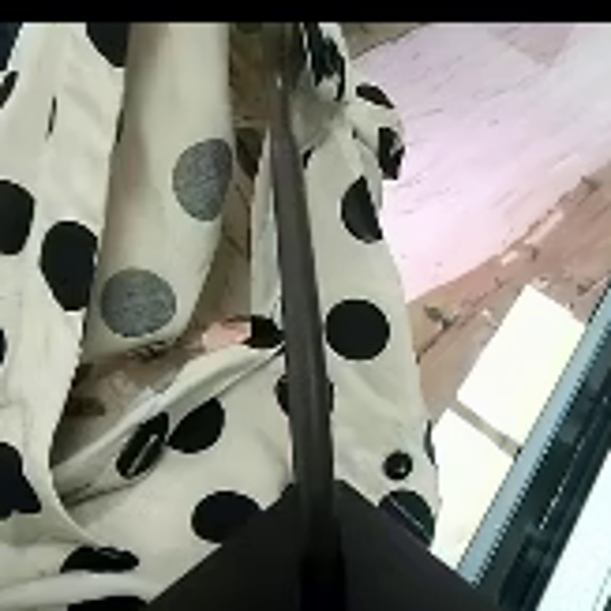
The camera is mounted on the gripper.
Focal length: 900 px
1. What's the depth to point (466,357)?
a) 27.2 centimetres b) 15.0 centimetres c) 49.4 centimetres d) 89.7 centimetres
c) 49.4 centimetres
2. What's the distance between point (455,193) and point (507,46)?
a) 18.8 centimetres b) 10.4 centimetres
a) 18.8 centimetres
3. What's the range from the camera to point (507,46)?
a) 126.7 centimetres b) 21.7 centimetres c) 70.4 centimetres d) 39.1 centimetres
c) 70.4 centimetres
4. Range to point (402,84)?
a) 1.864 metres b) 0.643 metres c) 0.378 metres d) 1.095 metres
b) 0.643 metres
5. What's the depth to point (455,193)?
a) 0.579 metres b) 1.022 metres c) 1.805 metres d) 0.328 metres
a) 0.579 metres
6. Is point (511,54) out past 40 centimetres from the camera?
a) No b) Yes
b) Yes
